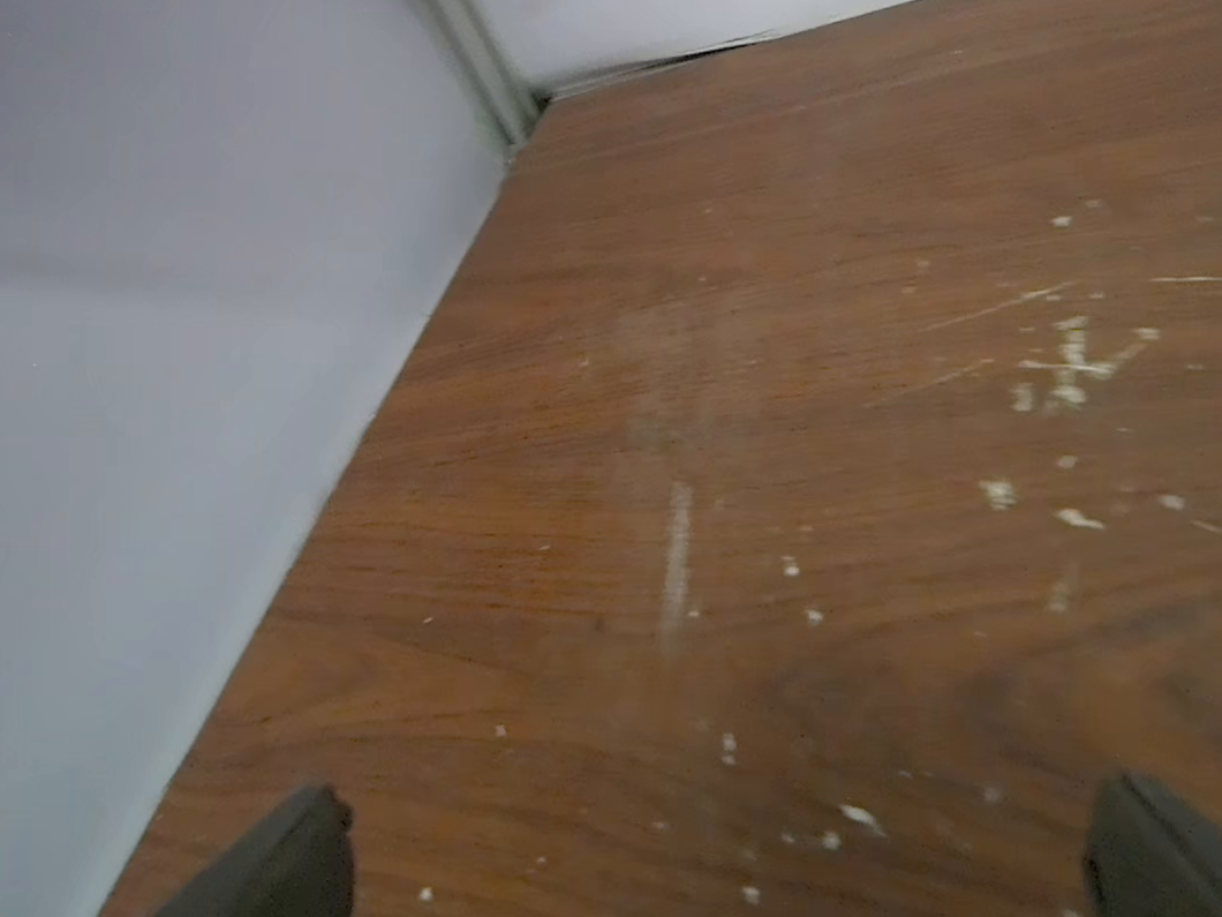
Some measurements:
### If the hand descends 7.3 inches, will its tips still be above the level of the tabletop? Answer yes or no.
No.

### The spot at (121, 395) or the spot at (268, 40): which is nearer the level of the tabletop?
The spot at (121, 395).

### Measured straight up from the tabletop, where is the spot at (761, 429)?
Approx. 0 inches.

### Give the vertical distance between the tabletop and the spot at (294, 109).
Approx. 3 inches.

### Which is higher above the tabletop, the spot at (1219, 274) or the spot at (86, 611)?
The spot at (86, 611).

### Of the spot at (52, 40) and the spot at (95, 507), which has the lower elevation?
The spot at (95, 507).

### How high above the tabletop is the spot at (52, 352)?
Approx. 4 inches.

